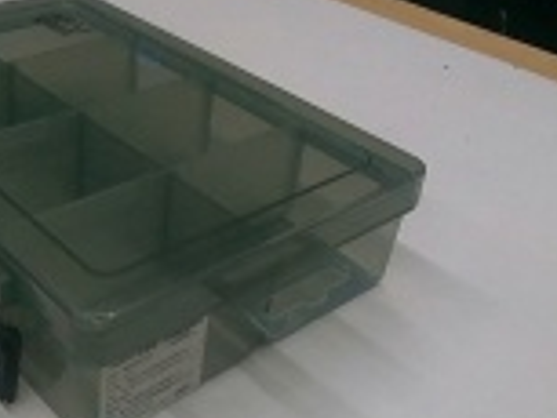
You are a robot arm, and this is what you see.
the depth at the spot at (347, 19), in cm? It's roughly 51 cm from the lens.
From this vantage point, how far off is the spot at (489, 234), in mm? The camera is 321 mm from the spot at (489, 234).
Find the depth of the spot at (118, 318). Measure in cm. Approximately 18 cm.
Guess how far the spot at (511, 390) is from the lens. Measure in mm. The camera is 249 mm from the spot at (511, 390).
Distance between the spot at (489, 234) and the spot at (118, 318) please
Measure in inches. Roughly 7 in in a straight line.
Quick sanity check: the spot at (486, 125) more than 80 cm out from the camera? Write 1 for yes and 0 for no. 0
